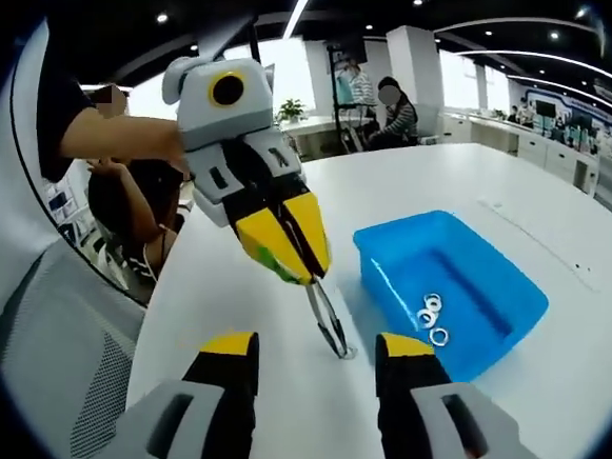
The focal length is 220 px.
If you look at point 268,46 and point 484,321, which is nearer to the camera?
point 484,321

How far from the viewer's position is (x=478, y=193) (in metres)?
0.350

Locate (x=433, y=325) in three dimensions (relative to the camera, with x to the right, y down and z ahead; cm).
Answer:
(11.0, 8.4, 15.7)

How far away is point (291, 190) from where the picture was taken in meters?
0.134

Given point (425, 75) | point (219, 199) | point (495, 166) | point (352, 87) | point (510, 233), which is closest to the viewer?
point (219, 199)

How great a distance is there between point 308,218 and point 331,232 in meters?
0.197

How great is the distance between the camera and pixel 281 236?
11.4 centimetres

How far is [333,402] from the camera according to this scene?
12.4cm

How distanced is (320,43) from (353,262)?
4798 mm

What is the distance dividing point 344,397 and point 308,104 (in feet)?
14.767

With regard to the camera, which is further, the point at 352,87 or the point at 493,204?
the point at 352,87

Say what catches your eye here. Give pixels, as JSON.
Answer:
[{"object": "container", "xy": [509, 284]}, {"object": "tweezers", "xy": [328, 320]}]

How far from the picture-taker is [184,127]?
0.423 feet

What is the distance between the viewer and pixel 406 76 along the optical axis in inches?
120.76

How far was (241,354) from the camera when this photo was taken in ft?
0.275

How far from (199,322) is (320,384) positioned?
0.476ft

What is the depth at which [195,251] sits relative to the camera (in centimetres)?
33.5

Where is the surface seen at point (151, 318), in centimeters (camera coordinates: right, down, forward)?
(-19.8, 11.0, 21.5)
